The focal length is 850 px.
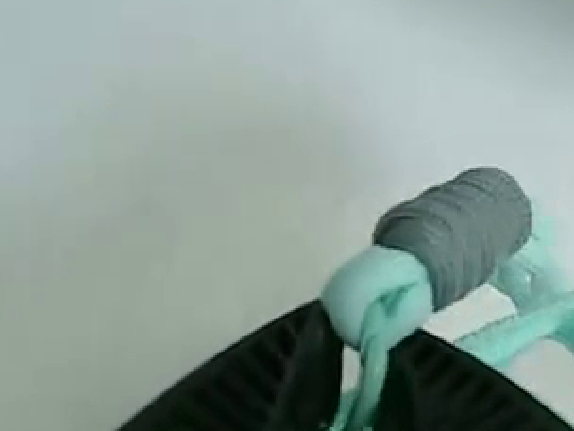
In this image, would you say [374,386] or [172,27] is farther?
[172,27]

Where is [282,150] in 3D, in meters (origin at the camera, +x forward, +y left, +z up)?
(0.404, 0.002, 0.031)

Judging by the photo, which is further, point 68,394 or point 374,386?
point 68,394

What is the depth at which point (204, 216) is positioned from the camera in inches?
15.61

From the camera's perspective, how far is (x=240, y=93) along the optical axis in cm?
41.9

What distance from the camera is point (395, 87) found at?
1.343 feet

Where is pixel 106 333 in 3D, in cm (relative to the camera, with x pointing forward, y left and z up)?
(38.2, 7.6, -5.0)

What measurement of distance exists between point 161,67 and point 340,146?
0.100m

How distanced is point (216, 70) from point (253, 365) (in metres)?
0.321

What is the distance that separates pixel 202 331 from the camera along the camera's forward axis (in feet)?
1.234

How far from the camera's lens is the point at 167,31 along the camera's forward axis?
43.8 cm

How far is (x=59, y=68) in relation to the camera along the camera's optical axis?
437mm

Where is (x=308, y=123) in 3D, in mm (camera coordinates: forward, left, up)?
(408, -10, 44)

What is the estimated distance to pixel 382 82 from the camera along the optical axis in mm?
411

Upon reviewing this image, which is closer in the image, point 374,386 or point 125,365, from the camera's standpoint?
point 374,386

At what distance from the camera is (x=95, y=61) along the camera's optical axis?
43.6 centimetres

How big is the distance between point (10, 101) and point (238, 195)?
0.407 ft

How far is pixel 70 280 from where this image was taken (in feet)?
1.290

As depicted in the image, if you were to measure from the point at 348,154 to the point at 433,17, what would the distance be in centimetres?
8.7

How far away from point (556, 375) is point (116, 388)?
183mm

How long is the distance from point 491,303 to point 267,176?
0.397 feet
